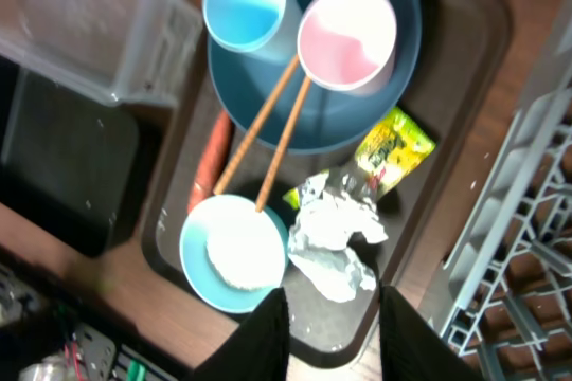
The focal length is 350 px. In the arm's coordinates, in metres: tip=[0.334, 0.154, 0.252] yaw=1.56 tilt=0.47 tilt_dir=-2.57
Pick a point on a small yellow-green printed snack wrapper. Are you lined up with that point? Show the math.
Small yellow-green printed snack wrapper: at (396, 146)
Going straight down, the gripper lands at: (397, 215)
Error right in the picture ≈ -0.001 m
Error up in the picture ≈ 0.066 m
Picture right, in the arm's axes = (cos(yaw), sin(yaw)) = (cos(1.56), sin(1.56)) = (0.011, 1.000)
Picture up, in the arm's axes = (-sin(yaw), cos(yaw)) = (-1.000, 0.011)
Move = error right · picture right + error up · picture up = -0.001 · (0.011, 1.000) + 0.066 · (-1.000, 0.011) = (-0.066, 0.000) m
New position = tip + move = (0.334, 0.154) + (-0.066, 0.000) = (0.268, 0.154) m
Length of the move = √((-0.066)² + 0.000²) = 0.066 m
Lined up (within 0.02 m)? 0.066 ≥ 0.02, so no
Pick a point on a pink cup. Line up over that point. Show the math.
Pink cup: at (349, 26)
Going straight down, the gripper lands at: (397, 215)
Error right in the picture ≈ -0.034 m
Error up in the picture ≈ 0.154 m
Picture right, in the arm's axes = (cos(yaw), sin(yaw)) = (cos(1.56), sin(1.56)) = (0.011, 1.000)
Picture up, in the arm's axes = (-sin(yaw), cos(yaw)) = (-1.000, 0.011)
Move = error right · picture right + error up · picture up = -0.034 · (0.011, 1.000) + 0.154 · (-1.000, 0.011) = (-0.154, -0.032) m
New position = tip + move = (0.334, 0.154) + (-0.154, -0.032) = (0.180, 0.122) m
Length of the move = √((-0.154)² + (-0.032)²) = 0.157 m
Lined up before the move (within 0.02 m)? 0.157 ≥ 0.02, so no
